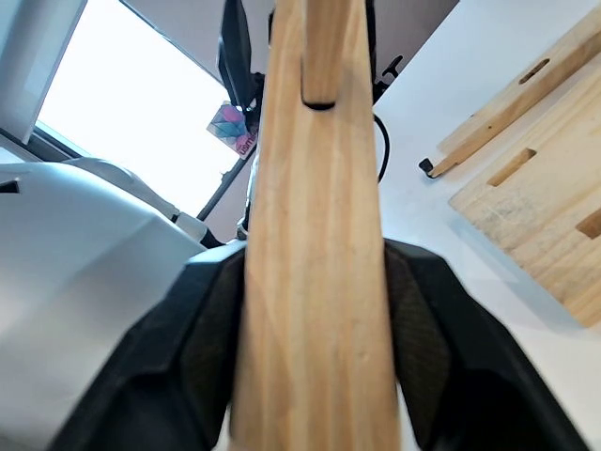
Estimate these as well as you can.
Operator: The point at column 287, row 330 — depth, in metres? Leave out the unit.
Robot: 0.072
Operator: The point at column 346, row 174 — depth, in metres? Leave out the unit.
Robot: 0.091
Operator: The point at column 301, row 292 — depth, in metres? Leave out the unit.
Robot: 0.076
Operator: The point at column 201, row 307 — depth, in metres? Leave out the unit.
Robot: 0.059
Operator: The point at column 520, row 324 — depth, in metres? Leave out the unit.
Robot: 0.169
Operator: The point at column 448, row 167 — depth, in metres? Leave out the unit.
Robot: 0.315
